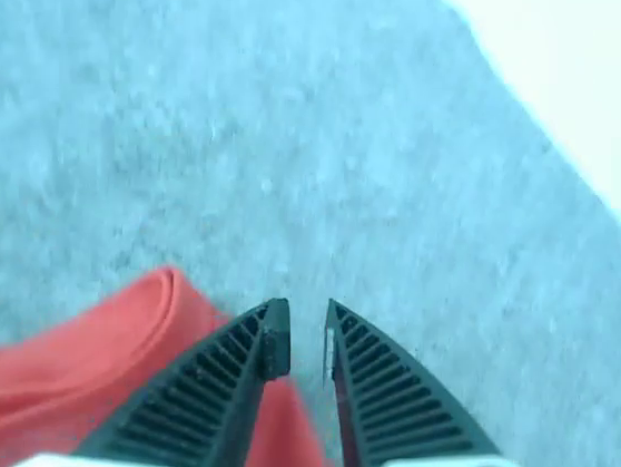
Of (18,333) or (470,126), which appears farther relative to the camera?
(470,126)

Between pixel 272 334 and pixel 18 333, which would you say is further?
pixel 18 333

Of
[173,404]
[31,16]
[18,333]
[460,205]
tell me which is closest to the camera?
[173,404]

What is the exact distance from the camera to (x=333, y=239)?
210 millimetres

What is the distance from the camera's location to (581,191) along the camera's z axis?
0.903 feet

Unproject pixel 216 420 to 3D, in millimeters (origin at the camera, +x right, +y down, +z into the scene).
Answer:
(-17, 34, 91)

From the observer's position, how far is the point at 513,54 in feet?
0.95

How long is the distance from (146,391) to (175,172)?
12.0cm

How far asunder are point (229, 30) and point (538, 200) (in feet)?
0.58

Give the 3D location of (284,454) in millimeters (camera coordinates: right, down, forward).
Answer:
(-8, 68, 157)

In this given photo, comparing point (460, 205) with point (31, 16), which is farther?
point (460, 205)

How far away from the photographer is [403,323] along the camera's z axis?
20.6 centimetres

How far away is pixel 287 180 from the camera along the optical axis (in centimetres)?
21.4

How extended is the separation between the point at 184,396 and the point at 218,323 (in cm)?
7.4

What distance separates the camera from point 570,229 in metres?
0.26

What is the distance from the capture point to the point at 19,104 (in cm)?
18.8

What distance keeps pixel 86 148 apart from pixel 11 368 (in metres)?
0.09

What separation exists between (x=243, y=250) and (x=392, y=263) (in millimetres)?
65

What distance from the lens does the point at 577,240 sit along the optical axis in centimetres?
25.9

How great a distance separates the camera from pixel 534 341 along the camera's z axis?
225mm

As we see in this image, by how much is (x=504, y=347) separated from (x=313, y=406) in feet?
0.30

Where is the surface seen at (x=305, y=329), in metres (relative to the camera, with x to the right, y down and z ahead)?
(-0.002, 0.036, 0.191)

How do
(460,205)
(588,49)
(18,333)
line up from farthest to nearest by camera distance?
(588,49), (460,205), (18,333)
